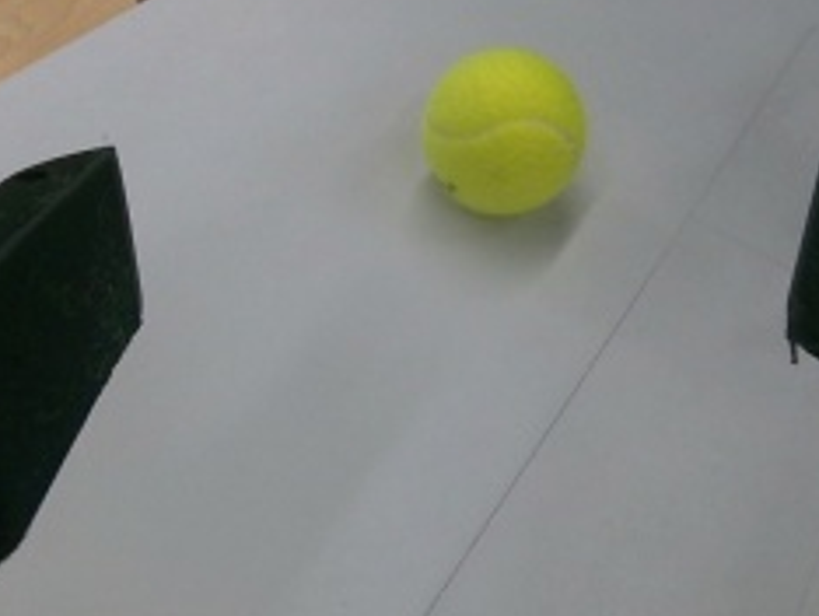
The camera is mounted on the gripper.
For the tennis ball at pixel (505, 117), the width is 6.2 centimetres.
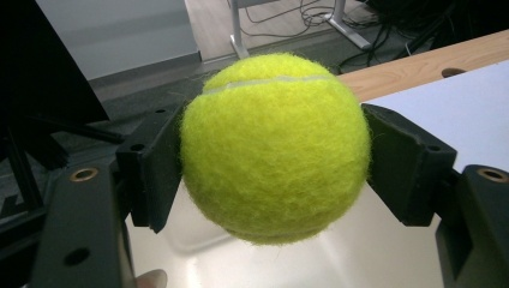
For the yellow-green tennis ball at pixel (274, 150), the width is 6.7 centimetres.
